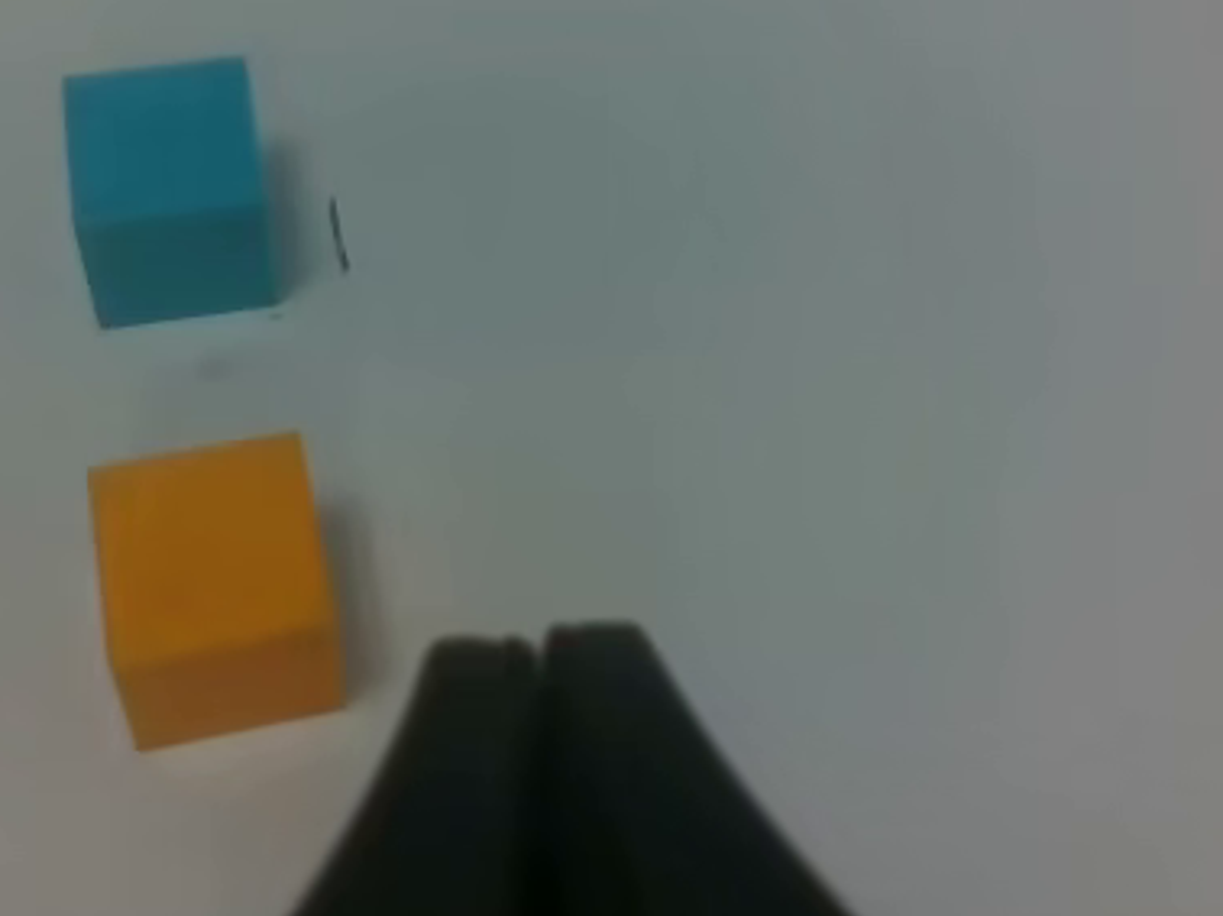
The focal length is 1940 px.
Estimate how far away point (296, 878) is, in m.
0.357
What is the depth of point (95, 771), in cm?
36.9
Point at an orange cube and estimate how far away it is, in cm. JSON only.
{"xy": [224, 639], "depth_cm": 34.4}
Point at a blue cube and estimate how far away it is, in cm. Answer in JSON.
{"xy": [166, 160], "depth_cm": 40.8}
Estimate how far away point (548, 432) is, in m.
0.415
